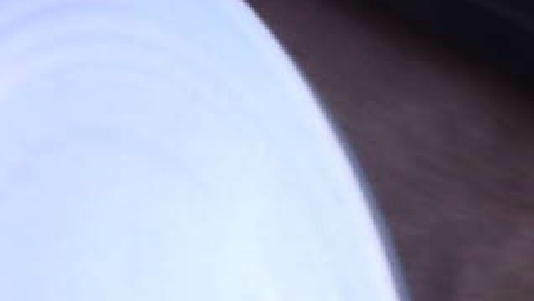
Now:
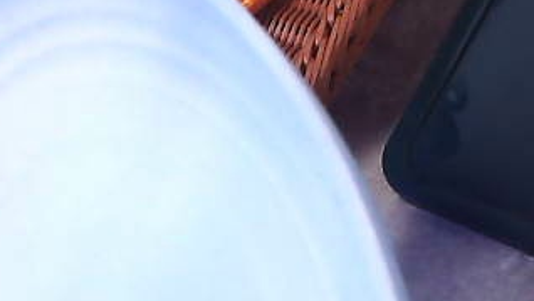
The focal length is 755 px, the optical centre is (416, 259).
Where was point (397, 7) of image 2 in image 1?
out of view
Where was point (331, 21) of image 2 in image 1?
out of view
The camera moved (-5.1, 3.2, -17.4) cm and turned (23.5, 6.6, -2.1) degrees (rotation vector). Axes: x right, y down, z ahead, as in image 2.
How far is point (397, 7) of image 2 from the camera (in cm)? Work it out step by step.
Match in image 1: out of view, so can't triangulate
Estimated depth ~ 41.9 cm
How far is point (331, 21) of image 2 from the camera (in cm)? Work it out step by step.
Match in image 1: out of view, so can't triangulate
Estimated depth ~ 34.6 cm
